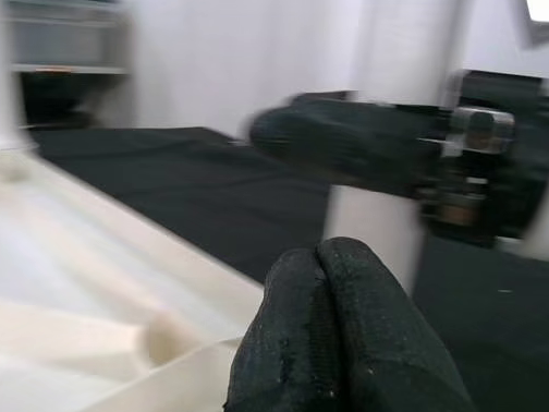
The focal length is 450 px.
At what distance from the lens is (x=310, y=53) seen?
2.634ft

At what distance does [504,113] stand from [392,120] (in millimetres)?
36

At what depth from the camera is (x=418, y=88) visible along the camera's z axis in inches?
6.42

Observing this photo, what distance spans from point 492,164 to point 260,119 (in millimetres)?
85

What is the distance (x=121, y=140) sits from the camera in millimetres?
848

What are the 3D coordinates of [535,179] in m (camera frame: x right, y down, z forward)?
(0.084, -0.009, 0.138)

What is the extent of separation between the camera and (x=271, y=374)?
0.06 m

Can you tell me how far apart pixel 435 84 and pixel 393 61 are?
1.8cm

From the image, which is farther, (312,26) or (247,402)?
(312,26)

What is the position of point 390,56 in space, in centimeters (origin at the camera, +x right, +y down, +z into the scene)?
(4.3, -5.6, 16.5)

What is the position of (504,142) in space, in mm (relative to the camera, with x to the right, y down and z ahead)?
(75, -21, 141)

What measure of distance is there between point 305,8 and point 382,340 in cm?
83.3

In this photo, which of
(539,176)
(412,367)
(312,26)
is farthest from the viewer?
(312,26)

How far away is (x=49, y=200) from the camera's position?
1.524 feet

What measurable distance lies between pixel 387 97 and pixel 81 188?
0.36 m

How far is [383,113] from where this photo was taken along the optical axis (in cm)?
15.7

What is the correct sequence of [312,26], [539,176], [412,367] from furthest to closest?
[312,26] > [539,176] > [412,367]

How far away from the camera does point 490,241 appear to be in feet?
0.50

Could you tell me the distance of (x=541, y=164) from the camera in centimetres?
13.8

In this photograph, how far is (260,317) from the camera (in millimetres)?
73

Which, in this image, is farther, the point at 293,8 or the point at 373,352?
the point at 293,8

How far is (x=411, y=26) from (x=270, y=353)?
14.0 centimetres

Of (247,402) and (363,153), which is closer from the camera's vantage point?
(247,402)
